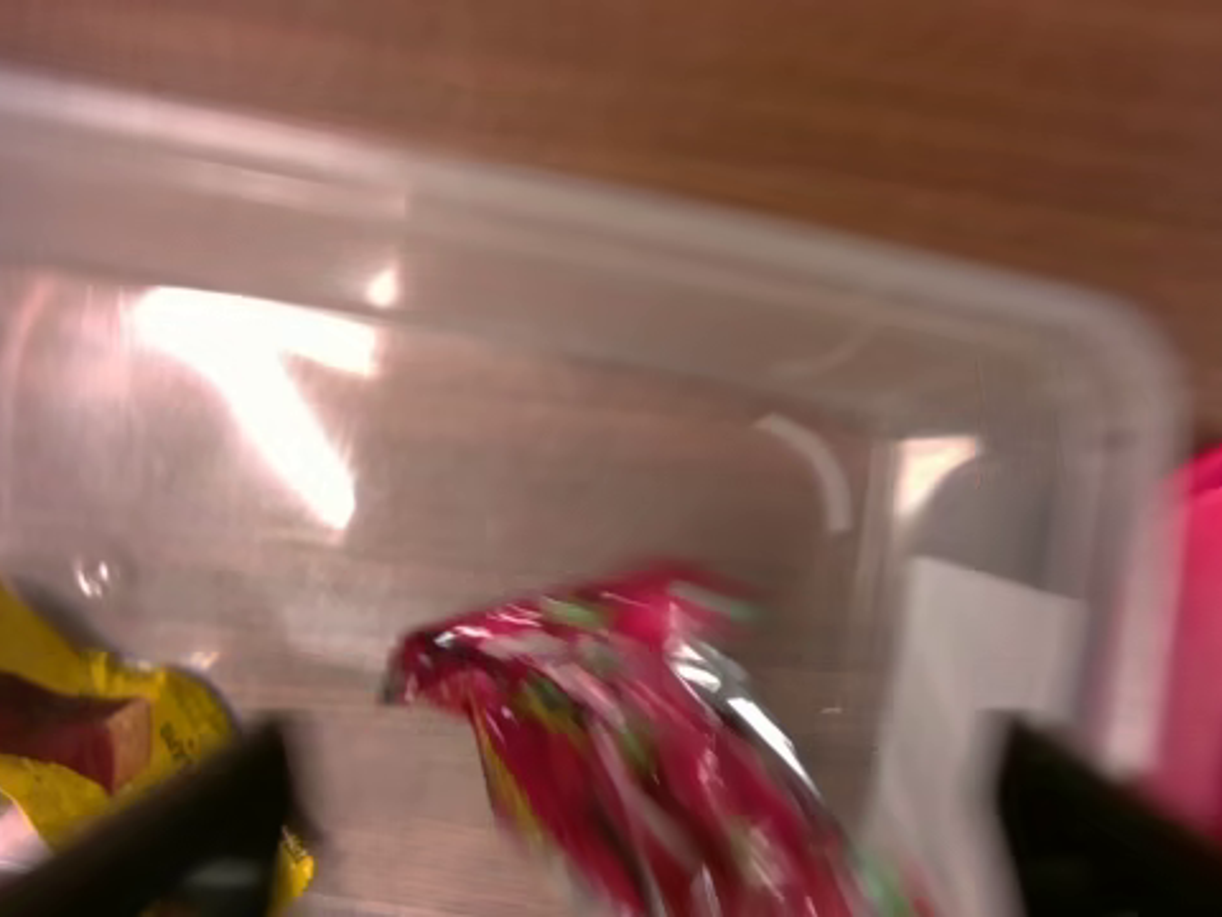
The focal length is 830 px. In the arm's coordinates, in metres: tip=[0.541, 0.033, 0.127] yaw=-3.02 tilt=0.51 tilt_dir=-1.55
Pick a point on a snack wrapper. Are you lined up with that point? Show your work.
Snack wrapper: pixel (64, 724)
Going straight down, the gripper lands at: (621, 612)
Offset right in the picture ≈ -0.130 m
Offset up in the picture ≈ -0.023 m
Picture right, in the arm's axes = (cos(yaw), sin(yaw)) = (cos(-3.02), sin(-3.02)) = (-0.993, -0.121)
Picture up, in the arm's axes = (-sin(yaw), cos(yaw)) = (0.121, -0.993)
Move = offset right × picture right + offset up × picture up = -0.130 × (-0.993, -0.121) + (-0.023) × (0.121, -0.993) = (0.126, 0.039) m
Target = tip + move = (0.541, 0.033) + (0.126, 0.039) = (0.667, 0.072) m
Length of the move = √(0.126² + 0.039²) = 0.132 m
Lined up (within 0.02 m)? 0.132 ≥ 0.02, so no
